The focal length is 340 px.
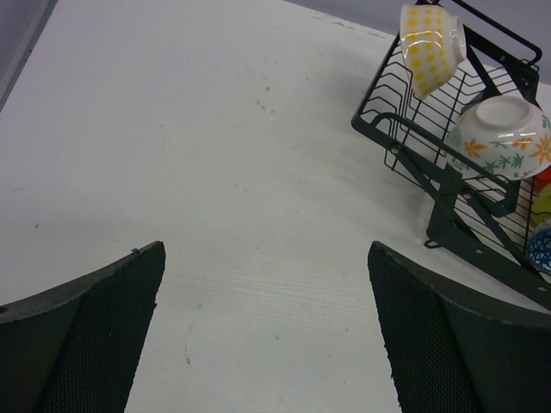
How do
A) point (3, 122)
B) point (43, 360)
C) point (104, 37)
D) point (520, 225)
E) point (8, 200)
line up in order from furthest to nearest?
point (520, 225)
point (104, 37)
point (3, 122)
point (8, 200)
point (43, 360)

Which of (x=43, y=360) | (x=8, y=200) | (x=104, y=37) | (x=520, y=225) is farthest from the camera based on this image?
(x=520, y=225)

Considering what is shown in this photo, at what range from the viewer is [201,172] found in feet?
1.40

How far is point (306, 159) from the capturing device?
0.47 m

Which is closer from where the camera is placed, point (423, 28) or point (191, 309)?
point (191, 309)

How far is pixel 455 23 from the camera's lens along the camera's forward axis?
0.40 metres

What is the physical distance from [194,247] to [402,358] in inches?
12.39

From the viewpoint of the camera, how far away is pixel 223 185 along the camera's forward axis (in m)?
0.43

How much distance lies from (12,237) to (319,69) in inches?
18.72

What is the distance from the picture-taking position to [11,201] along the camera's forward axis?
0.35 metres

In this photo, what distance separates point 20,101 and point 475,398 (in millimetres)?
510

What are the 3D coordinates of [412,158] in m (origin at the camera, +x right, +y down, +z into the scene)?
(0.144, -0.055, 0.366)

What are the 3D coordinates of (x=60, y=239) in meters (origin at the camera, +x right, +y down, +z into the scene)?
(-0.234, 0.032, 0.353)

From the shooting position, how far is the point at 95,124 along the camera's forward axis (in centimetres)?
41.1

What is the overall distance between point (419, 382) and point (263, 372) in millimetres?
299

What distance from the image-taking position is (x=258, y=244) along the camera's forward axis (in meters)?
0.41

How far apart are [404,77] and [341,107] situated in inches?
6.46

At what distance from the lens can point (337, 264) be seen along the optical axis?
1.404 feet

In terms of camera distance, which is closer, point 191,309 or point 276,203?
point 191,309

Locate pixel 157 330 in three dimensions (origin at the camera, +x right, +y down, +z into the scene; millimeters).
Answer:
(-127, 126, 345)

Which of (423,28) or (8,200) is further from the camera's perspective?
(423,28)

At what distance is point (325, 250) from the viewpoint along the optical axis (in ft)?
1.42

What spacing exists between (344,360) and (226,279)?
16.5cm
